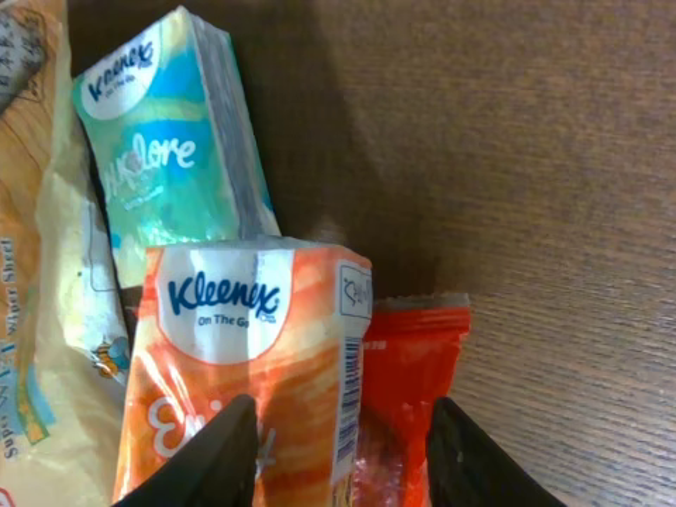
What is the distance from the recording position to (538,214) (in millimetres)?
125

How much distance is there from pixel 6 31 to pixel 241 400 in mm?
134

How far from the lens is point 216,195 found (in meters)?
0.131

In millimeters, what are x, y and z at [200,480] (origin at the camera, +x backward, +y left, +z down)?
(-61, 18, 30)

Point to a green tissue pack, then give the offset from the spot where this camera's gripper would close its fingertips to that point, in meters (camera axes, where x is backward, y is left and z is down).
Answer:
(176,157), offset (-0.036, 0.046, -0.062)

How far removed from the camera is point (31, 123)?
13.8cm

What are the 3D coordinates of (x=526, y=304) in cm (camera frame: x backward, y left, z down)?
(-12.8, -5.3, 1.4)

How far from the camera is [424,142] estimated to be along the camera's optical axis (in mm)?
136

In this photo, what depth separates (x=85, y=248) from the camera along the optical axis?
158 mm

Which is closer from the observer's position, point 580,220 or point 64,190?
point 580,220

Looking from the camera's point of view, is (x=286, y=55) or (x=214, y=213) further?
(x=286, y=55)

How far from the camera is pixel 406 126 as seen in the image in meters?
0.138

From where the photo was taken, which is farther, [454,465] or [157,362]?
[157,362]

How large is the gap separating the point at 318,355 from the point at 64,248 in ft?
0.368

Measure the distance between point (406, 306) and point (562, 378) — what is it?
0.154ft

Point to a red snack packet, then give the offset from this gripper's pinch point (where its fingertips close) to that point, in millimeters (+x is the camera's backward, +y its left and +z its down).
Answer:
(407, 368), offset (-17, -17, -6)

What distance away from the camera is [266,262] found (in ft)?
0.303

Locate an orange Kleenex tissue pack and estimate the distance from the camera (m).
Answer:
(252, 354), 0.092 m

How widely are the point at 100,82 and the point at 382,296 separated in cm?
11.2

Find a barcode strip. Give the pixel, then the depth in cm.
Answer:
(347, 402), 9.4 cm

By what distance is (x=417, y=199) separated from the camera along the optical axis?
0.452 ft
